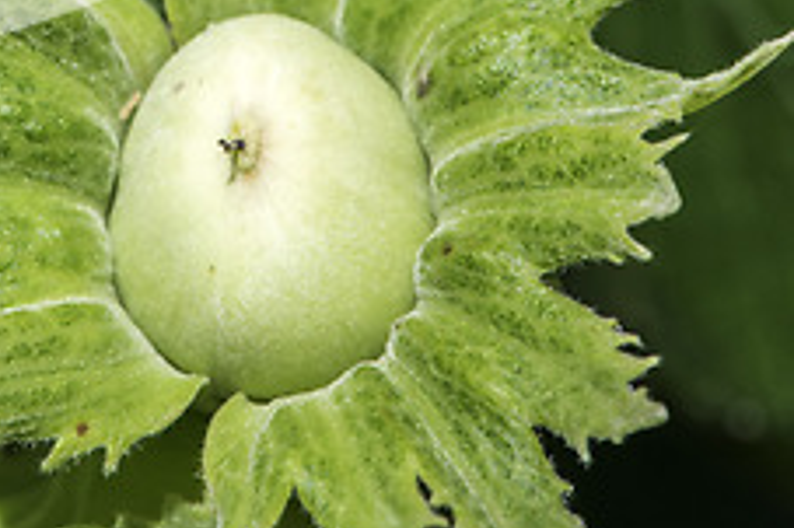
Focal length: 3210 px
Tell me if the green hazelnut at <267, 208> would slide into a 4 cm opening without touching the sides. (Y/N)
Y
